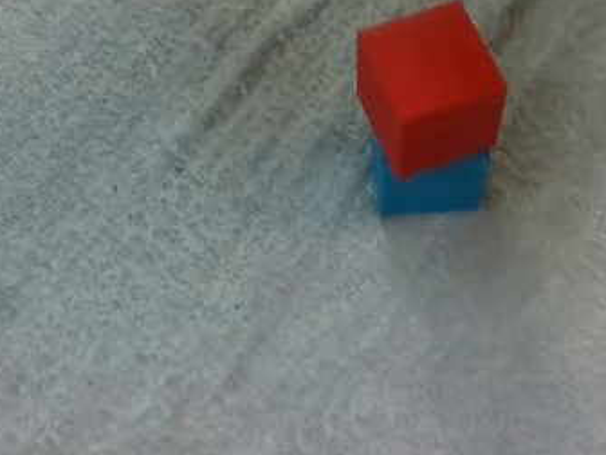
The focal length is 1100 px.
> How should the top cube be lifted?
Grip it by opposite sides and lift it straight up so the cube below isn't knocked.
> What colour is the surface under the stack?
Mottled grey
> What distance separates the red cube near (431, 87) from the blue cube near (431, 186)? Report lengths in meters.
As the crow flies, the red cube near (431, 87) to the blue cube near (431, 186) is 0.065 m.
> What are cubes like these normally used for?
They are normally used for stacking and building.
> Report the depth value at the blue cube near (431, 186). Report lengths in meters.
Along the camera's viewing axis, the blue cube near (431, 186) is 0.438 m out.
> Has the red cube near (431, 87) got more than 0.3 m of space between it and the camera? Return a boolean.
true
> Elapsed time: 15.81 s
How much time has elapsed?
15.81 s
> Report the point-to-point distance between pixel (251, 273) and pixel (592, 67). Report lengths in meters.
Straight-line distance, pixel (251, 273) to pixel (592, 67): 0.187 m.
